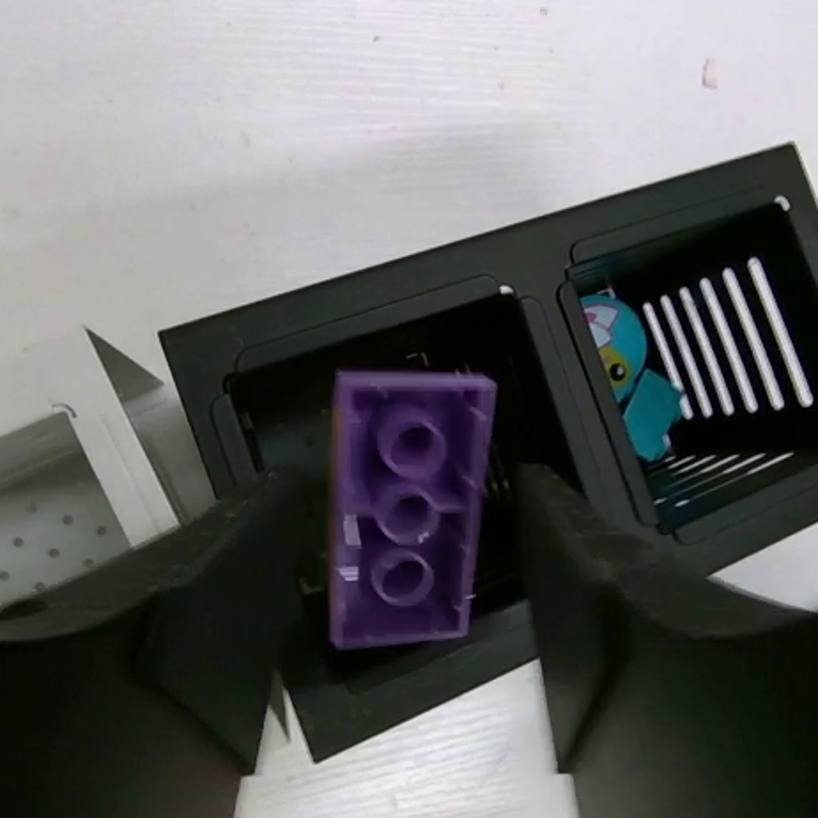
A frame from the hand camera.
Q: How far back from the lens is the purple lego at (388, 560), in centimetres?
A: In camera coordinates, the purple lego at (388, 560) has a depth of 13.7 centimetres.
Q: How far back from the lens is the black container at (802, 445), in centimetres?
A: In camera coordinates, the black container at (802, 445) has a depth of 22.1 centimetres.
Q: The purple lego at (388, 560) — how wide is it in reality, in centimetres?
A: The purple lego at (388, 560) measures 2.9 centimetres across.
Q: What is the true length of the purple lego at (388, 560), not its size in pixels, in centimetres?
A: At its longest, the purple lego at (388, 560) measures roughly 5.5 centimetres.
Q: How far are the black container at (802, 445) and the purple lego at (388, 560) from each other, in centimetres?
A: The distance from the black container at (802, 445) to the purple lego at (388, 560) is 15.4 centimetres.
